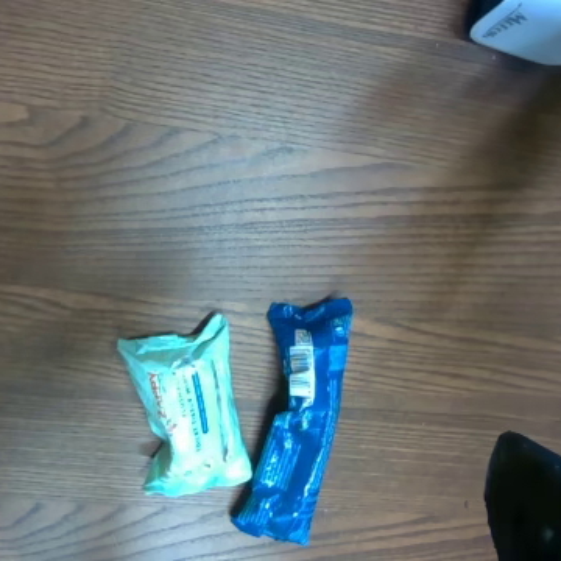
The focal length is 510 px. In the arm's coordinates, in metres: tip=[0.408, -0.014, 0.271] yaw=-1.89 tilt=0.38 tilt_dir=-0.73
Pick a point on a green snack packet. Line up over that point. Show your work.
Green snack packet: pixel (176, 363)
Going straight down, the gripper lands at: (152, 287)
Offset right in the picture ≈ 0.015 m
Offset up in the picture ≈ -0.050 m
Picture right, in the arm's axes = (cos(yaw), sin(yaw)) = (cos(-1.89), sin(-1.89)) = (-0.314, -0.949)
Picture up, in the arm's axes = (-sin(yaw), cos(yaw)) = (0.949, -0.314)
Move = offset right × picture right + offset up × picture up = 0.015 × (-0.314, -0.949) + (-0.050) × (0.949, -0.314) = (-0.052, 0.001) m
New position = tip + move = (0.408, -0.014) + (-0.052, 0.001) = (0.356, -0.013) m
Length of the move = √((-0.052)² + 0.001²) = 0.052 m
Lined up before the move (within 0.02 m)? 0.052 ≥ 0.02, so no
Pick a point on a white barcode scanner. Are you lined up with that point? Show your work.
White barcode scanner: pixel (547, 31)
Going straight down, the gripper lands at: (152, 287)
Offset right in the picture ≈ 0.266 m
Offset up in the picture ≈ 0.179 m
Picture right, in the arm's axes = (cos(yaw), sin(yaw)) = (cos(-1.89), sin(-1.89)) = (-0.314, -0.949)
Picture up, in the arm's axes = (-sin(yaw), cos(yaw)) = (0.949, -0.314)
Move = offset right × picture right + offset up × picture up = 0.266 × (-0.314, -0.949) + 0.179 × (0.949, -0.314) = (0.086, -0.309) m
New position = tip + move = (0.408, -0.014) + (0.086, -0.309) = (0.494, -0.323) m
Length of the move = √(0.086² + (-0.309)²) = 0.321 m
Lined up (within 0.02 m)? 0.321 ≥ 0.02, so no
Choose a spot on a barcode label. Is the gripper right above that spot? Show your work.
Barcode label: pixel (301, 352)
Going straight down, the gripper lands at: (152, 287)
Offset right in the picture ≈ 0.103 m
Offset up in the picture ≈ -0.045 m
Picture right, in the arm's axes = (cos(yaw), sin(yaw)) = (cos(-1.89), sin(-1.89)) = (-0.314, -0.949)
Picture up, in the arm's axes = (-sin(yaw), cos(yaw)) = (0.949, -0.314)
Move = offset right × picture right + offset up × picture up = 0.103 × (-0.314, -0.949) + (-0.045) × (0.949, -0.314) = (-0.075, -0.084) m
New position = tip + move = (0.408, -0.014) + (-0.075, -0.084) = (0.333, -0.098) m
Length of the move = √((-0.075)² + (-0.084)²) = 0.113 m
Lined up (within 0.02 m)? 0.113 ≥ 0.02, so no
